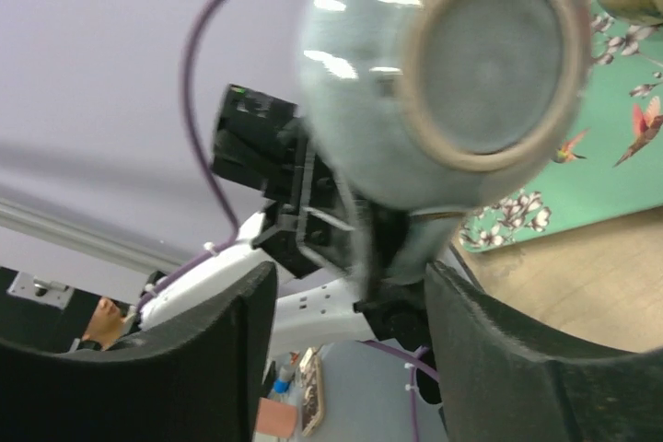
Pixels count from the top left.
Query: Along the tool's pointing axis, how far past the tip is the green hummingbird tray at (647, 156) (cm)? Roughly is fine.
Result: 19
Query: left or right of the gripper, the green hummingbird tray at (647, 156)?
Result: right
